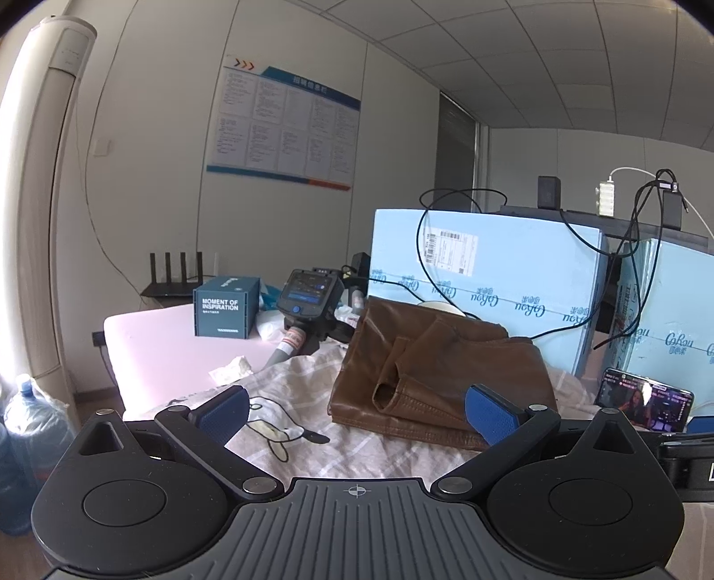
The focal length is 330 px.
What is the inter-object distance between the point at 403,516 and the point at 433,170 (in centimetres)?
337.0

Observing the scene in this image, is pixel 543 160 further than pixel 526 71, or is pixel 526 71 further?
pixel 543 160

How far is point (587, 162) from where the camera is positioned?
9.429ft

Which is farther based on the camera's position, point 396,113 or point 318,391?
point 396,113

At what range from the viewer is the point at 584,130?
113.86 inches

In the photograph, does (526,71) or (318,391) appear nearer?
(318,391)

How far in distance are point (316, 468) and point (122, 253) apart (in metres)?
1.588

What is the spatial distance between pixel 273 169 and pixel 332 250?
0.718m

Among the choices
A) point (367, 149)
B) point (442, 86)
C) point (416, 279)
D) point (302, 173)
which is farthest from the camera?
point (442, 86)

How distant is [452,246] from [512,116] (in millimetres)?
3854

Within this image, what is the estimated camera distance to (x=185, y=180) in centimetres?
147.4

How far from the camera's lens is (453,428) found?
0.288 metres

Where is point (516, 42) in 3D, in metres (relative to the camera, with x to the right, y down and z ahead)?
(1.205, -2.054, 1.741)

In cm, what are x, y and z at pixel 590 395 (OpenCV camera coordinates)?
(33.8, 12.6, 39.4)

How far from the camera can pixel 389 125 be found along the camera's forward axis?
98.17 inches

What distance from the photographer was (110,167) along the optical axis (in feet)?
3.809

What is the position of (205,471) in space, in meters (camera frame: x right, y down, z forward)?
(-0.036, 0.038, 0.066)

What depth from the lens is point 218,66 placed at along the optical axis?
1401 mm

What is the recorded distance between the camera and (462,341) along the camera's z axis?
0.404 m

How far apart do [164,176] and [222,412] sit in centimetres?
173.7

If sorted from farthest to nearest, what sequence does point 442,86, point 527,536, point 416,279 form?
point 442,86, point 416,279, point 527,536

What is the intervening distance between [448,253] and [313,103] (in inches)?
76.67

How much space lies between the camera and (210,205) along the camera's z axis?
1.618m
